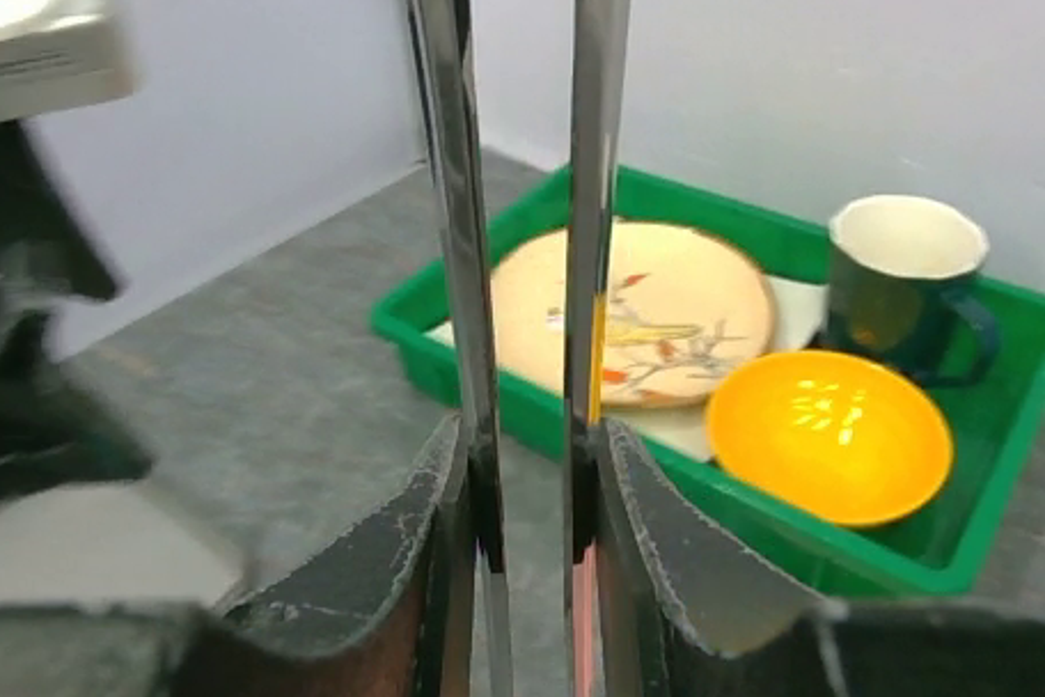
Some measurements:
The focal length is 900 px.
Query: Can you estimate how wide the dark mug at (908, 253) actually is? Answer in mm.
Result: In reality, the dark mug at (908, 253) is 77 mm wide.
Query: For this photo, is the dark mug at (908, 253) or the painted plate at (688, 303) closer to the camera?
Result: Comparing the dark mug at (908, 253) and the painted plate at (688, 303), the smaller distance from the camera belongs to the dark mug.
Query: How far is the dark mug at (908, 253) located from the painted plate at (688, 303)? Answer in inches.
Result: Measured point to point, the dark mug at (908, 253) and the painted plate at (688, 303) are 5.9 in apart.
